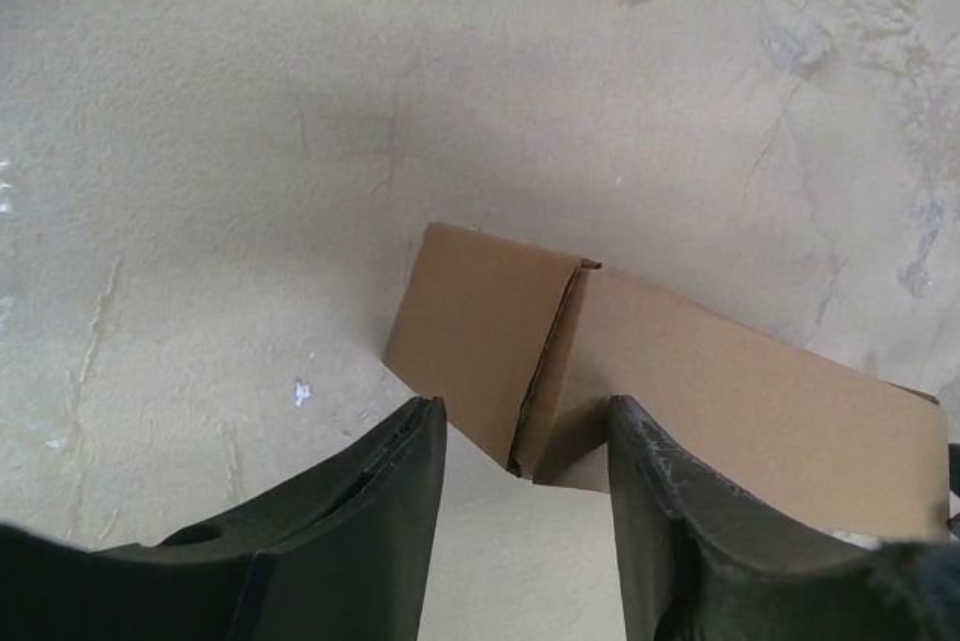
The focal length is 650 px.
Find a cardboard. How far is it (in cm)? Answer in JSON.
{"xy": [536, 332], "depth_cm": 14.9}
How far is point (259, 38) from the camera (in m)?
0.181
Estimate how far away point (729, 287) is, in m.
0.299
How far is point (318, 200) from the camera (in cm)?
19.9
